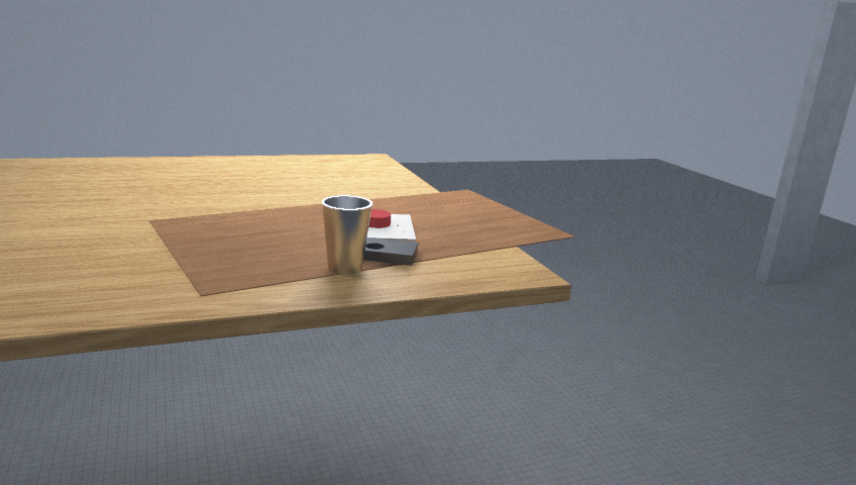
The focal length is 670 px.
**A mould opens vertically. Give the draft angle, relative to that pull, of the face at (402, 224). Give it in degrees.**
About 90 deg

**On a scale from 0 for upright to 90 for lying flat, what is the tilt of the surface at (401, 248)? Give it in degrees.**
About 90 deg

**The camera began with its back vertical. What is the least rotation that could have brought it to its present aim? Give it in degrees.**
About 19 deg

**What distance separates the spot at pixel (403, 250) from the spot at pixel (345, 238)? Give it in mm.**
About 123 mm

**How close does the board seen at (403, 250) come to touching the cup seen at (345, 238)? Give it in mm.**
About 14 mm

